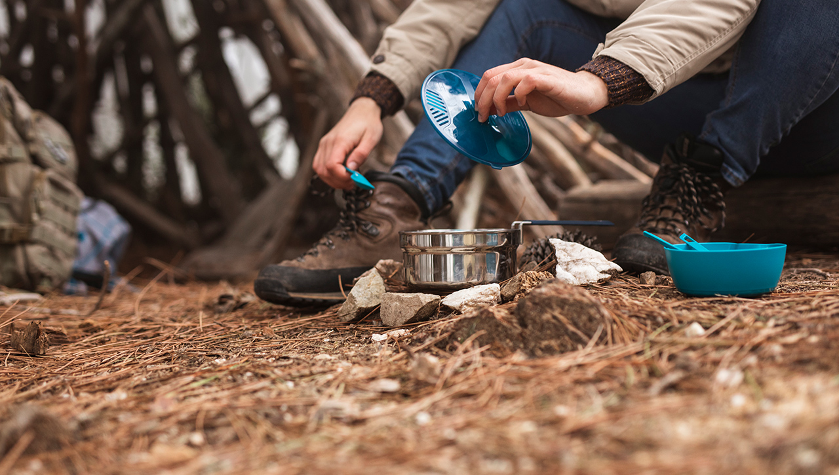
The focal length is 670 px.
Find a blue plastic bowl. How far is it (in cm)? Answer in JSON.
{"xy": [727, 268], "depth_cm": 72.7}
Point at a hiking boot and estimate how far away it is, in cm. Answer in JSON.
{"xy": [347, 245], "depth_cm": 100.4}
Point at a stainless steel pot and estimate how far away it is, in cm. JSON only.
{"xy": [465, 254], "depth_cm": 83.9}
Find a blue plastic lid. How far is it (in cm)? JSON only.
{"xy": [466, 124], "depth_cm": 88.5}
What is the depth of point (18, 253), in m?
1.329
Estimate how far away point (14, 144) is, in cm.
134.8
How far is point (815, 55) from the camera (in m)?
0.841
